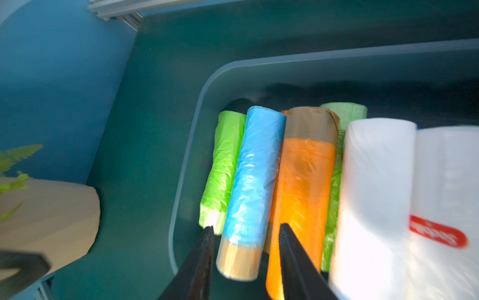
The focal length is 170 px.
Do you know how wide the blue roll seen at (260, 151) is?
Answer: 3.8 cm, roughly.
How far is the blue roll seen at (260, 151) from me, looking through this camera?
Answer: Approximately 15.2 cm.
